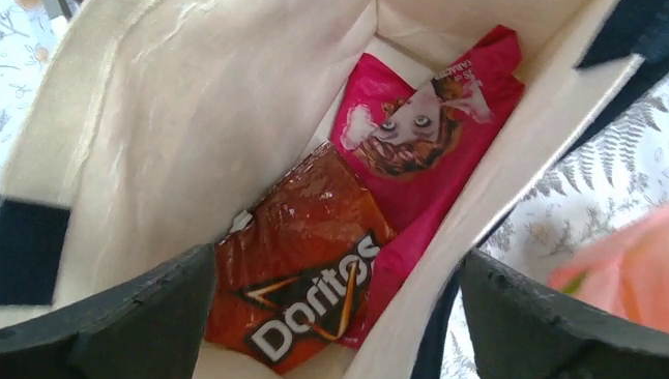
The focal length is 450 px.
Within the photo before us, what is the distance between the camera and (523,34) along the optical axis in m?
0.29

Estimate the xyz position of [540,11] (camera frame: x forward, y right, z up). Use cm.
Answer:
(26.2, 12.2, 10.5)

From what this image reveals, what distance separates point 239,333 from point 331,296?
0.247 feet

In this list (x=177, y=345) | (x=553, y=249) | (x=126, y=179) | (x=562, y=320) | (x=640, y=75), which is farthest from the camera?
(x=553, y=249)

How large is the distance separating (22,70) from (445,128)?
39.5cm

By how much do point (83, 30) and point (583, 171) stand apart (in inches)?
15.25

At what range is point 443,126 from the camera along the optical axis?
0.36 meters

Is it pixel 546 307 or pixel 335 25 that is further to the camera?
pixel 335 25

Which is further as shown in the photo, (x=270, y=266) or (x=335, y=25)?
(x=270, y=266)

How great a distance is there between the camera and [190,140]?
0.25m

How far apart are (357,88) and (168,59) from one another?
20.8cm

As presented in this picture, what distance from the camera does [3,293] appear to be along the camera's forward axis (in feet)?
0.49

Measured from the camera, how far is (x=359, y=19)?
337 mm

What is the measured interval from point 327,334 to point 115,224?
204 mm

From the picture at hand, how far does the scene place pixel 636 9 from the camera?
6.35 inches

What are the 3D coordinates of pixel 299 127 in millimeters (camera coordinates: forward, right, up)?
(370, -29, 51)

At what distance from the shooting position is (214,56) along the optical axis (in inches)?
9.07

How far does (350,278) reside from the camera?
35.0 cm

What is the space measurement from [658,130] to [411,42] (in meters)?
0.23

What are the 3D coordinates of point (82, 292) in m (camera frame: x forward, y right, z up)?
(0.180, -0.102, -0.042)

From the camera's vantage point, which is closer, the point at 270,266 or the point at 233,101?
the point at 233,101

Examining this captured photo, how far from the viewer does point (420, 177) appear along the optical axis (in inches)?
14.06

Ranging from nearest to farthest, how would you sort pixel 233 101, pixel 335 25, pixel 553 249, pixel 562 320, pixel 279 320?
pixel 562 320 → pixel 233 101 → pixel 335 25 → pixel 279 320 → pixel 553 249
